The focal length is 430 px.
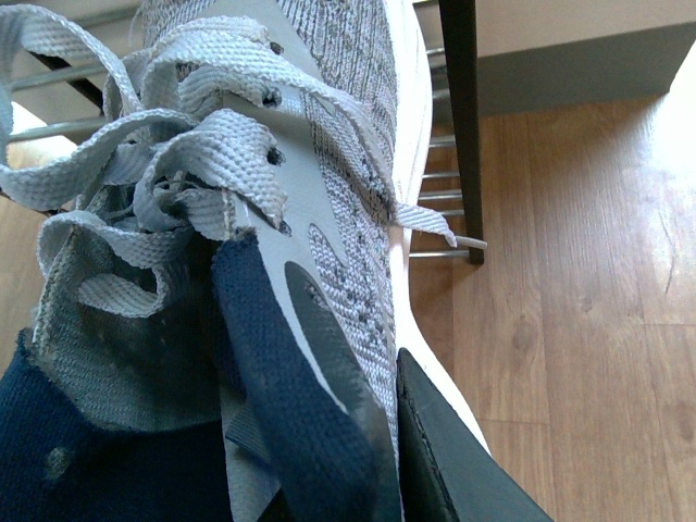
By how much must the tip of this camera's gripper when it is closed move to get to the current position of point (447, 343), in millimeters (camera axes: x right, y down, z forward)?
(111, 69, 417)

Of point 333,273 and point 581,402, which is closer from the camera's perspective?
point 333,273

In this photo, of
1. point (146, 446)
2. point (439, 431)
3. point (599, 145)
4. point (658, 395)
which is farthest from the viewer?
point (599, 145)

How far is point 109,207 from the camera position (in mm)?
85

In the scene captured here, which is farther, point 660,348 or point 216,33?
point 660,348

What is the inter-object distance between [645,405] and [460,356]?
19.1 centimetres

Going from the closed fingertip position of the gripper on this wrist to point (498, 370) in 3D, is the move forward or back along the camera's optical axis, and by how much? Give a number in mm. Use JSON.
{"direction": "forward", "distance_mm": 393}

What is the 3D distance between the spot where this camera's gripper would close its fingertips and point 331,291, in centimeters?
3.4

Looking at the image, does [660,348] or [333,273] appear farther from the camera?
[660,348]

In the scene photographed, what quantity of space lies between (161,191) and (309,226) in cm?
2.6

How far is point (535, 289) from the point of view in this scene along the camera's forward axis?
0.516 meters

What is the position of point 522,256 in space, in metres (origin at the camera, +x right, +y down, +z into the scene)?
(0.216, -0.013, 0.536)

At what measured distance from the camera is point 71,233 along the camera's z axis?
0.273ft

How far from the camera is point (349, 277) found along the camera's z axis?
0.079 m

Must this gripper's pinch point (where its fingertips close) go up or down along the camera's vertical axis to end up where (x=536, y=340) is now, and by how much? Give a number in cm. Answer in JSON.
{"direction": "down", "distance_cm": 6.3}

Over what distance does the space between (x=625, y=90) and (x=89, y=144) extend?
26.48 inches

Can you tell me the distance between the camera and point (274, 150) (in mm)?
80

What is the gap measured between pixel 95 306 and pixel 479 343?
1.563 ft

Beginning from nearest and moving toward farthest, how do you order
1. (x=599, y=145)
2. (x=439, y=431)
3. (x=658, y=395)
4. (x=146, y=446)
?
1. (x=439, y=431)
2. (x=146, y=446)
3. (x=658, y=395)
4. (x=599, y=145)

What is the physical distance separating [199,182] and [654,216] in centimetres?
58.6

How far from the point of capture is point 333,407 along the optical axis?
2.38 inches

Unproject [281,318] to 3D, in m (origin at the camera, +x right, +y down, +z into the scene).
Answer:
(-0.010, 0.008, 0.063)

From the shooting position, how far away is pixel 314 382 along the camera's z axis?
61 millimetres

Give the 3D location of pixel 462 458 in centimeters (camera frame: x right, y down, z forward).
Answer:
(1.8, 2.9, 6.6)

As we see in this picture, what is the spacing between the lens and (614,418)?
0.448 m

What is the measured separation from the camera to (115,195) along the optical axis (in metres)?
0.086

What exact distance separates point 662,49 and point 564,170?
0.168 meters
